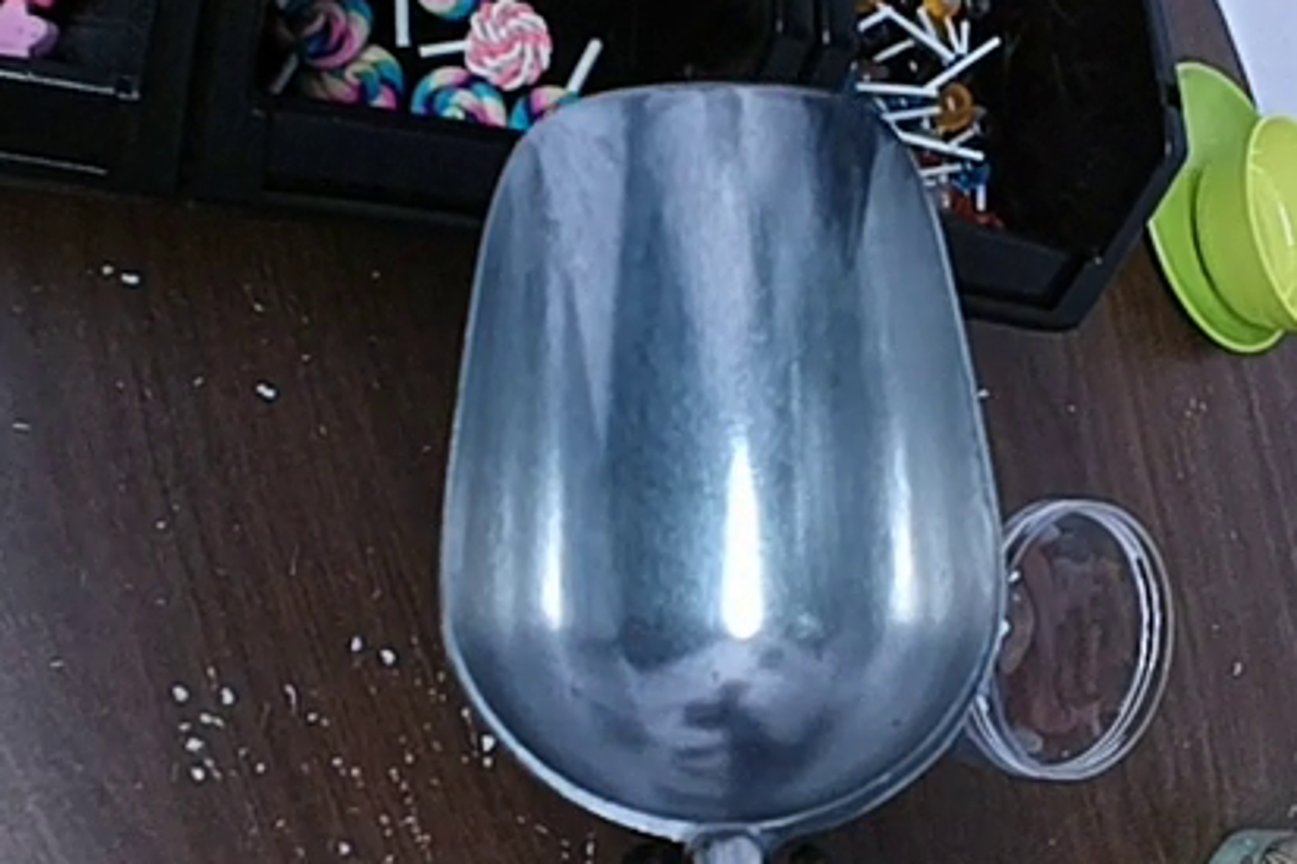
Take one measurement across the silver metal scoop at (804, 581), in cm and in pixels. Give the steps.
Real size: about 5.4 cm
Endpoints: (444, 581), (1003, 581)
Size in the image = 1003 - 444 = 559 px
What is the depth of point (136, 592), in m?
0.254
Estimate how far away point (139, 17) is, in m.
0.230
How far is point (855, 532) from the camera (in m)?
0.095
